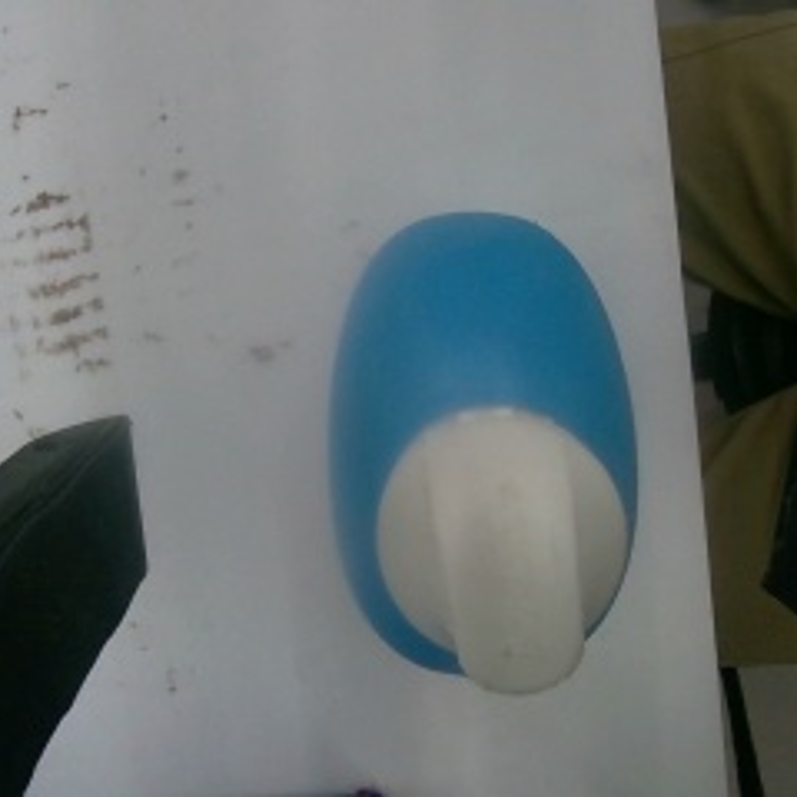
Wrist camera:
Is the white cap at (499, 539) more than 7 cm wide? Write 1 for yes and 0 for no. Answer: 0
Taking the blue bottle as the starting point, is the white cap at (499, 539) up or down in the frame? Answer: down
